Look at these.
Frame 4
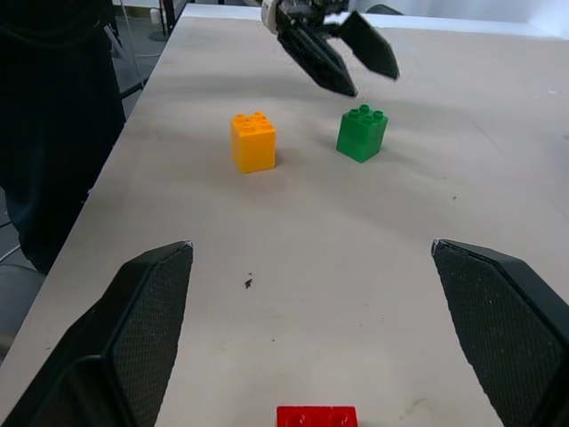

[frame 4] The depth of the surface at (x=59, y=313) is 19.5 cm.
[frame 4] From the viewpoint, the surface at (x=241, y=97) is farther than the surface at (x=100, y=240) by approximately 17.7 cm.
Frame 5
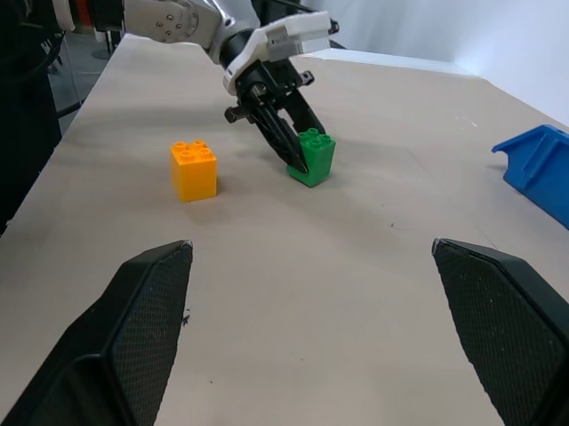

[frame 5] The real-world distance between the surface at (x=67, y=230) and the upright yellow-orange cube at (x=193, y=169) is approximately 10.1 cm.
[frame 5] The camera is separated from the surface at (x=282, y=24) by 28.2 cm.
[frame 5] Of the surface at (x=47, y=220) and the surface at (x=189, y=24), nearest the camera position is the surface at (x=47, y=220).
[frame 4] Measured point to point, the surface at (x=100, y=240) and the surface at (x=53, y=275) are 3.5 cm apart.
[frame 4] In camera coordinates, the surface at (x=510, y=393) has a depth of 7.0 cm.
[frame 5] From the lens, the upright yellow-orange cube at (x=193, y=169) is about 28.2 cm away.
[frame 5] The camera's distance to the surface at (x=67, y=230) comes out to 24.9 cm.
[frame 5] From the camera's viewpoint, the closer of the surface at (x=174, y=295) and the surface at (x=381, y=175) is the surface at (x=174, y=295).
